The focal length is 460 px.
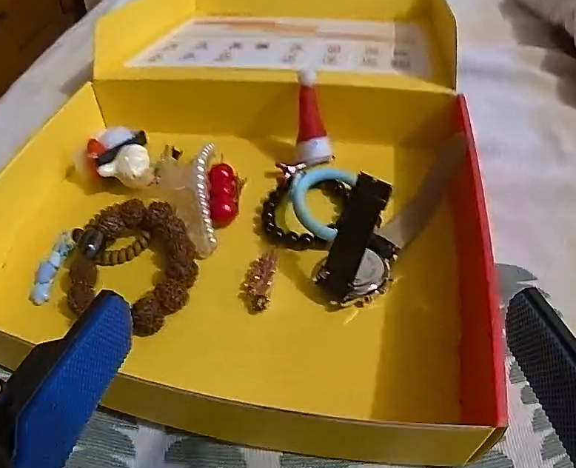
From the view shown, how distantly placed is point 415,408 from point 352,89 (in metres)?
0.236

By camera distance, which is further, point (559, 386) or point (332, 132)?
point (332, 132)

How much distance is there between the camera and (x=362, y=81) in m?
0.340

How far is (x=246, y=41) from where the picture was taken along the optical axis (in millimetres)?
431

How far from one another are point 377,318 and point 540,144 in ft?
0.747

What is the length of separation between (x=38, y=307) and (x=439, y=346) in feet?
0.819

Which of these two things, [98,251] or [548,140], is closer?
[98,251]

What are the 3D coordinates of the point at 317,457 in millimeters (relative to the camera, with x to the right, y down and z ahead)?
(13, 110, 205)

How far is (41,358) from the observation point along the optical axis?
0.084 m

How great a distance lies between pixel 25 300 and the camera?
27.9 centimetres

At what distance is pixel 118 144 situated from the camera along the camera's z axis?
0.342 metres

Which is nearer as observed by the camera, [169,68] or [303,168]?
[303,168]

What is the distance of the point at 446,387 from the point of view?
0.218 m

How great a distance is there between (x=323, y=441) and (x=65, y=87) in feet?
1.464

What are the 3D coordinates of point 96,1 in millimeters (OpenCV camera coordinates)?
(-735, -837, 1447)

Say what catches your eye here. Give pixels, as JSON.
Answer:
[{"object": "tangled brown bead bracelet", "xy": [161, 267]}]

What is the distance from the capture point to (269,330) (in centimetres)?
25.2

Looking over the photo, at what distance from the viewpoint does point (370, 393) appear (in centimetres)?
22.1
